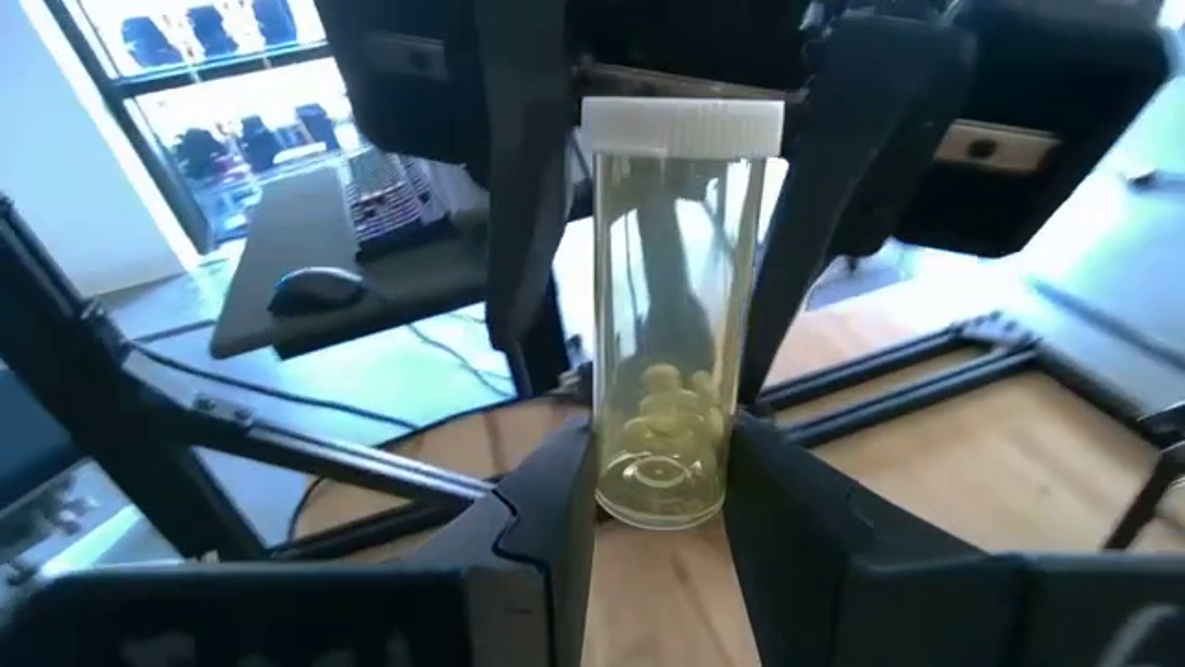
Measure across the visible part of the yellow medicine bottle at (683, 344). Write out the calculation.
Real size ≈ 6.6 cm
Edges: (683, 99), (683, 527)
Size in the image = 527 - 99 = 428 px
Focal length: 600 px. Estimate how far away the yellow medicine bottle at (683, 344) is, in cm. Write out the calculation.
Distance from the camera = focal length × real size / size in the image = 600 × 6.6 / 428 = 9.3 cm
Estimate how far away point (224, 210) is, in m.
3.337
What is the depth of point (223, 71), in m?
3.029
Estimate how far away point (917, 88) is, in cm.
12.5
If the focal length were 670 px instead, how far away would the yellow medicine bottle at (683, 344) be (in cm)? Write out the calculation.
Distance from the camera = focal length × real size / size in the image = 670 × 6.6 / 428 = 10.3 cm
